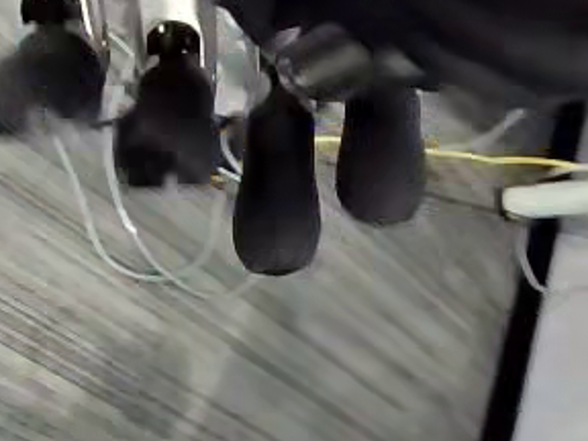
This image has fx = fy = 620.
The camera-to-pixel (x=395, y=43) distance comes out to 7.7 cm.
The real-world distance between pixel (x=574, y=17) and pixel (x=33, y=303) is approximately 59.8 cm.
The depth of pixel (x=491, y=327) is 100.8 cm.
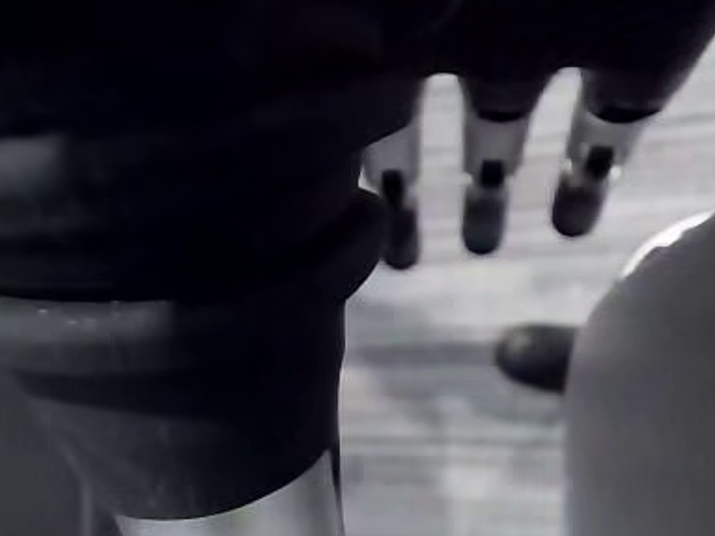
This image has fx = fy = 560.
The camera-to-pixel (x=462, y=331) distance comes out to 55.3 cm.
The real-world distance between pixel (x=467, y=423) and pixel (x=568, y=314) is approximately 14.5 cm.
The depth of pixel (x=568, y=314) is 51.4 cm.
